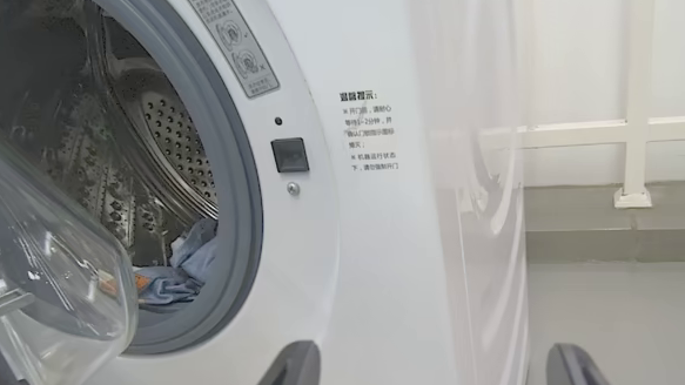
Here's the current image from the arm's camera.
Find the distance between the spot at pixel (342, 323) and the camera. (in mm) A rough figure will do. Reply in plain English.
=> The depth at the spot at pixel (342, 323) is 386 mm.
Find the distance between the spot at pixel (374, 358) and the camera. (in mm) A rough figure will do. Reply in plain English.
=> The depth at the spot at pixel (374, 358) is 388 mm.
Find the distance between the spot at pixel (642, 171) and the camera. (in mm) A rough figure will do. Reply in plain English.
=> The depth at the spot at pixel (642, 171) is 1020 mm.
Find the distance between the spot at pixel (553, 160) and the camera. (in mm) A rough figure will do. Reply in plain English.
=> The depth at the spot at pixel (553, 160) is 1145 mm.
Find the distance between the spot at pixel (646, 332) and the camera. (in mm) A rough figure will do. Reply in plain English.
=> The depth at the spot at pixel (646, 332) is 831 mm.
